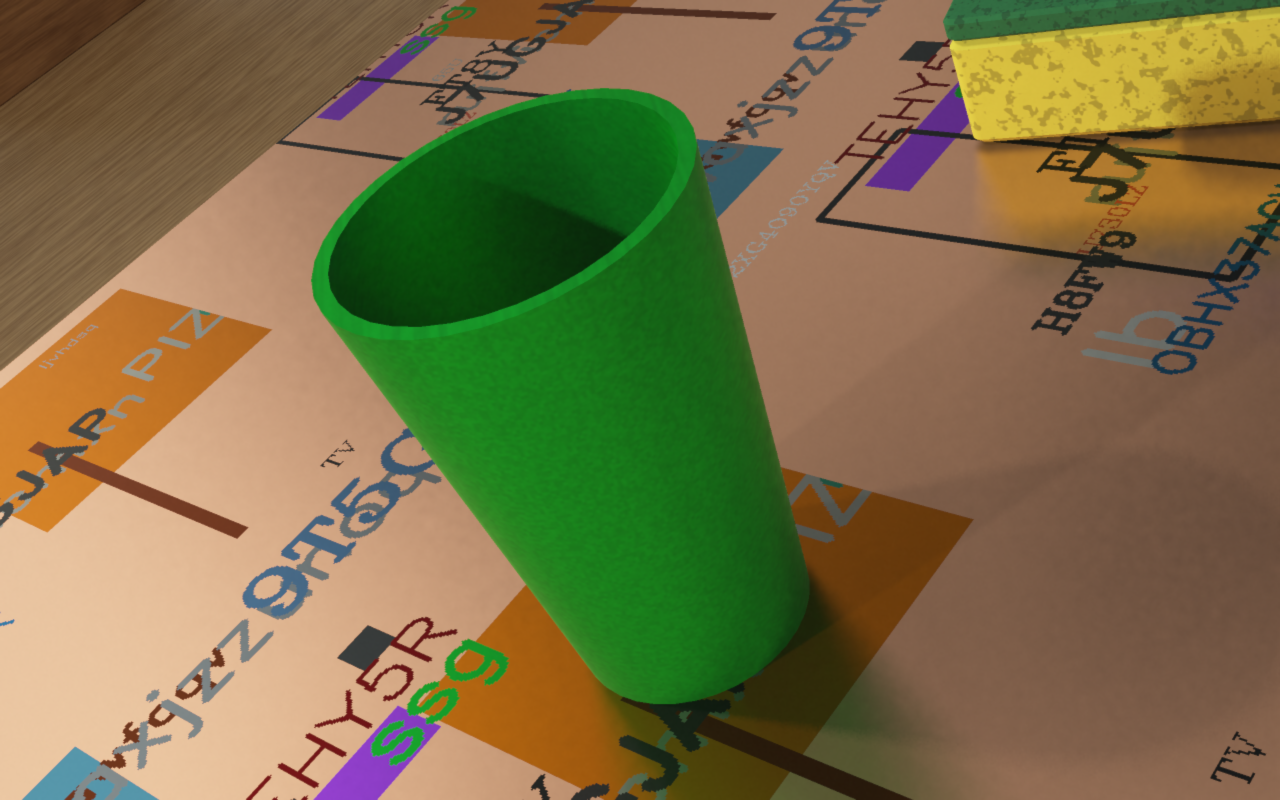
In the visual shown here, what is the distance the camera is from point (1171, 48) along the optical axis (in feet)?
1.23

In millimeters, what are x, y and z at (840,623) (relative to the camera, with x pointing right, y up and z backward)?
(37, -41, -309)

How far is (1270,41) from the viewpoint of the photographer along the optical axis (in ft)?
1.20

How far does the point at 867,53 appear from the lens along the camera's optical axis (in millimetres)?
468

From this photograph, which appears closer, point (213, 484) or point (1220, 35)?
point (1220, 35)

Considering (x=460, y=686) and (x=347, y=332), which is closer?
(x=347, y=332)

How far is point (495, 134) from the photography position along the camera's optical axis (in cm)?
29.4

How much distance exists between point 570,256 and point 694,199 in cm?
5.5

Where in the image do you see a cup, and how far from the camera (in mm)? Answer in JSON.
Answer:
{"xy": [583, 379], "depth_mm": 252}

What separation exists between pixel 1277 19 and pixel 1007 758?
0.18 metres

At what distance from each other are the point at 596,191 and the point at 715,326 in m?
0.04

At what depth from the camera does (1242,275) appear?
1.126 feet

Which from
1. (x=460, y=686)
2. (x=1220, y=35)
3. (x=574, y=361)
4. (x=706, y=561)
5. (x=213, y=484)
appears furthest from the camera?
(x=213, y=484)

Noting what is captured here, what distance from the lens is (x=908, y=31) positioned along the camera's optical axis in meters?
0.47

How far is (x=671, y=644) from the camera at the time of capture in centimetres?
29.5

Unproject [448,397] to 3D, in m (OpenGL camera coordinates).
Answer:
(-0.029, 0.000, -0.254)

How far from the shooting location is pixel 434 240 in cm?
29.6

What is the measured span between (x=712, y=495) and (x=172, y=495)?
0.633 ft
